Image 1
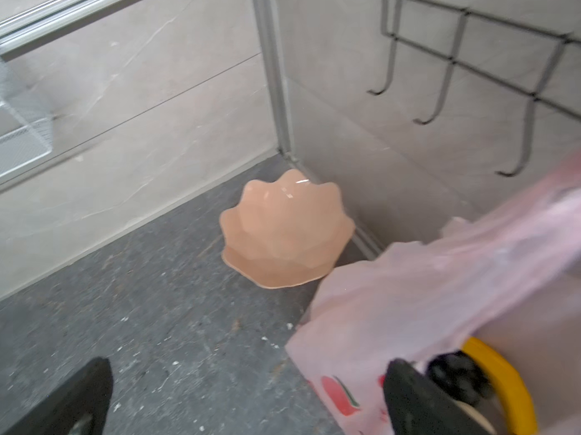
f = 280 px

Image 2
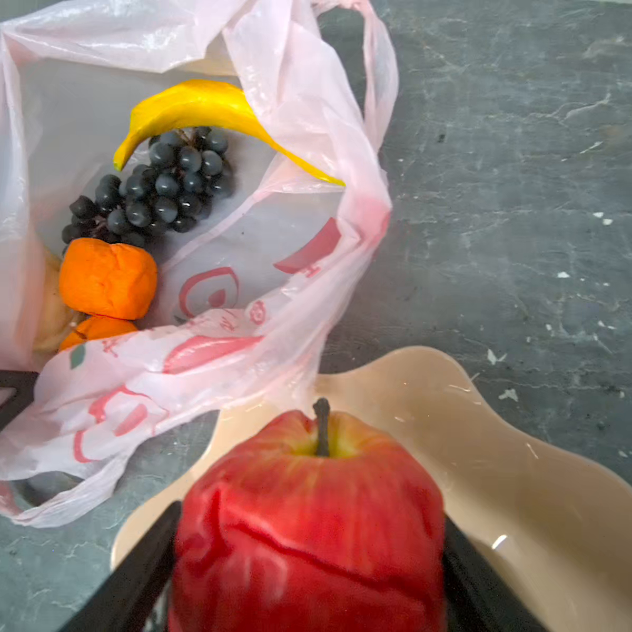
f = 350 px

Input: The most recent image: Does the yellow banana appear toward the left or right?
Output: left
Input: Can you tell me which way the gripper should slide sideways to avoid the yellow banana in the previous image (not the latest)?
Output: left
